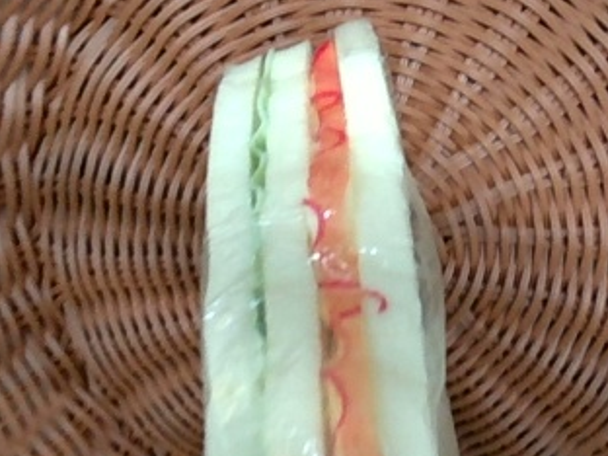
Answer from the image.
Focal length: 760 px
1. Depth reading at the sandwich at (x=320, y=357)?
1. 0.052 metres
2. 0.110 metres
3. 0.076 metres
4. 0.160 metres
4
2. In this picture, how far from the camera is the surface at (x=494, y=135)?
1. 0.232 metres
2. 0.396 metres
1
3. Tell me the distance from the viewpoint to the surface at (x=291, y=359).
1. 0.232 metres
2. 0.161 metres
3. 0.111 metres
2
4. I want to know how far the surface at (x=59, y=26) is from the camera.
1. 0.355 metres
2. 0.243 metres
2
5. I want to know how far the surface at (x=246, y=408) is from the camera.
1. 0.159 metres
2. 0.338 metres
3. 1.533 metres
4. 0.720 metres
1
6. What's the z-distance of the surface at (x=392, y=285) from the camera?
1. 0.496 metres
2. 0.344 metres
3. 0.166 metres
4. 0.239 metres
3
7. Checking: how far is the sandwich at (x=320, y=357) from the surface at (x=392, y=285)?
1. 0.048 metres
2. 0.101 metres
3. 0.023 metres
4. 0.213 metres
3
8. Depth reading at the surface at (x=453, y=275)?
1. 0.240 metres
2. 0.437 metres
1
